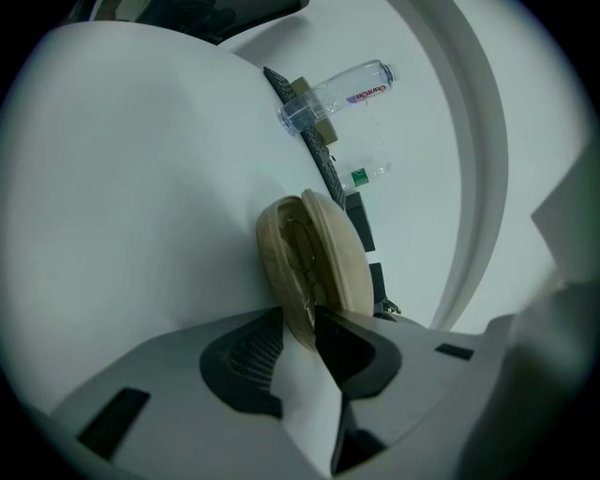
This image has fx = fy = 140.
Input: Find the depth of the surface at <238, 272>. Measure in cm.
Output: About 9.3 centimeters
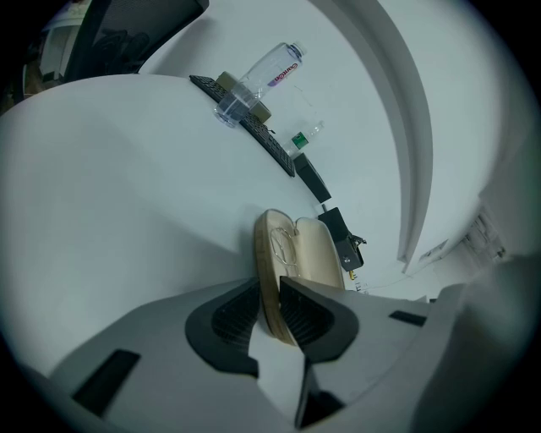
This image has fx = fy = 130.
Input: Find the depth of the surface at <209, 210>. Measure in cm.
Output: About 12.2 centimeters
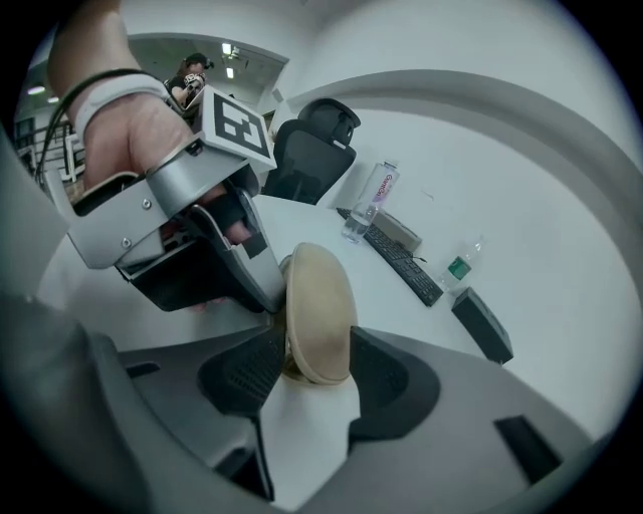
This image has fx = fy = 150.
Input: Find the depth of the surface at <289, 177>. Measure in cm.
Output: About 66.1 centimeters
